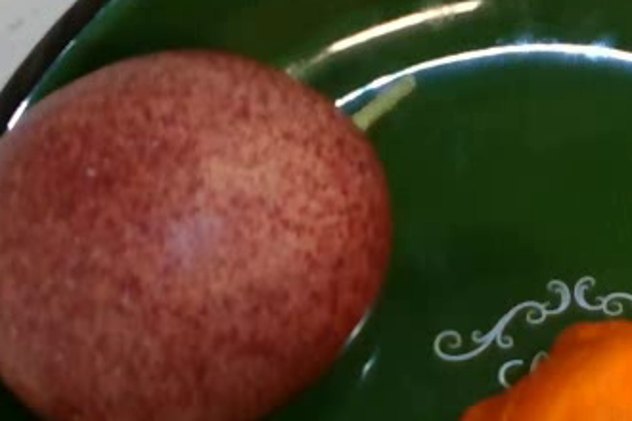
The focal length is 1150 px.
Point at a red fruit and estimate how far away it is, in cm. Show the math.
Location: (171, 259)
Edges: (20, 397), (320, 96)
Size in pixels = sqrt((320 - 20)**2 + (397 - 96)**2) = 425 px
True size ~ 6.4 cm
Distance = focal length * true size / size in pixels = 1150 * 6.4 / 425 = 17.3 cm
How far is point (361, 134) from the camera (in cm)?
18.7
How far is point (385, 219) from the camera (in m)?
0.184
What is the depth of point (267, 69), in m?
0.183
